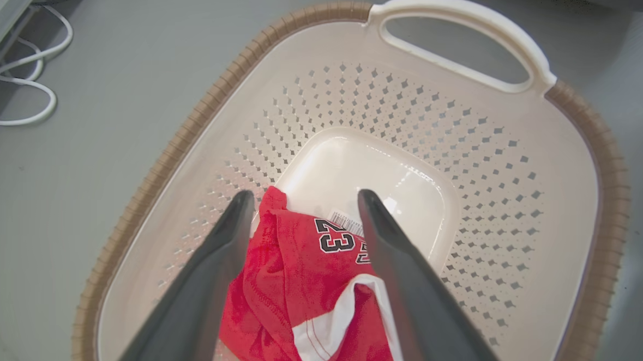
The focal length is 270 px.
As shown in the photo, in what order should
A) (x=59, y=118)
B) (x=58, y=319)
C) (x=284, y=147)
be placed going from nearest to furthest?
(x=284, y=147) → (x=58, y=319) → (x=59, y=118)

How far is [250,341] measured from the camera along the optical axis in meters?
0.209

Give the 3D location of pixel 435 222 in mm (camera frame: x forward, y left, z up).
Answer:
(274, -117, -43)

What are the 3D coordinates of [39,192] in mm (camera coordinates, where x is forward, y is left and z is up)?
(343, 390, -17)

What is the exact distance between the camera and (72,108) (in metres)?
0.367

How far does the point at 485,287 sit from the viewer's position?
7.36 inches

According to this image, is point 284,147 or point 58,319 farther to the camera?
point 58,319

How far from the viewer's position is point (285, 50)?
0.193 meters

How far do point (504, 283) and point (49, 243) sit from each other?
499 mm

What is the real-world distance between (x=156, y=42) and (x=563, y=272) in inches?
20.09

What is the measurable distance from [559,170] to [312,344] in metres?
0.193

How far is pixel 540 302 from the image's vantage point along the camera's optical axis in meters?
0.141

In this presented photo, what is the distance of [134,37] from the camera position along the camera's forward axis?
38.6 centimetres

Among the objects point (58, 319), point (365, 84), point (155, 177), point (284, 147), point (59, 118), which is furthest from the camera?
point (59, 118)

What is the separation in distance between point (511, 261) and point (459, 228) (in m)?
0.075

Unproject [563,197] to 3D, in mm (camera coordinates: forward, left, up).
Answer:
(152, -140, -10)

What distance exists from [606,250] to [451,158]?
138 millimetres

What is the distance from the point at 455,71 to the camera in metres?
0.177

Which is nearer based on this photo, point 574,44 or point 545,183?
point 545,183

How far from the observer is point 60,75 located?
0.383 meters

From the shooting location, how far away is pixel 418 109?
0.226 meters

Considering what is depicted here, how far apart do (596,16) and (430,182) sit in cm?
31.8

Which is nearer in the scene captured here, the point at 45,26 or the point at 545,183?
the point at 545,183
